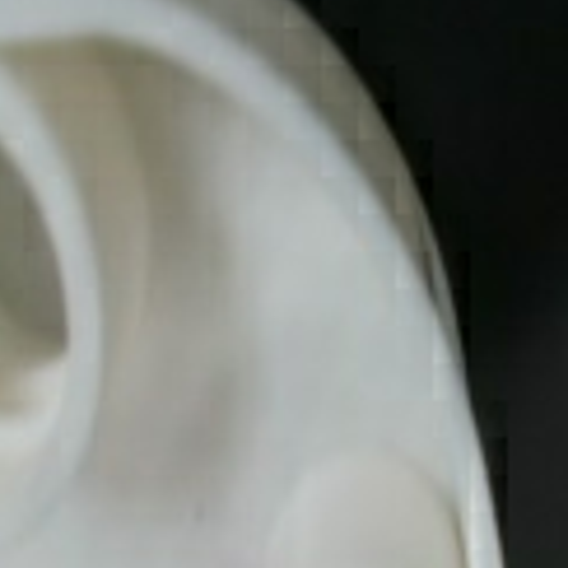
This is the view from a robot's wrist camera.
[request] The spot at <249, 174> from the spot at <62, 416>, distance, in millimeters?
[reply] about 29 millimeters
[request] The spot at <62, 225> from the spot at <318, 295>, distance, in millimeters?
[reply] about 35 millimeters
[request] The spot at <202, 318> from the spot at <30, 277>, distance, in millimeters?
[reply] about 26 millimeters
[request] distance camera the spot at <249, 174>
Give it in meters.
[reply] about 0.101 meters
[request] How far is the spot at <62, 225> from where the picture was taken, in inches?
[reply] about 3.3 inches
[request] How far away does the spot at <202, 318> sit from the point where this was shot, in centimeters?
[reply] about 10.5 centimeters
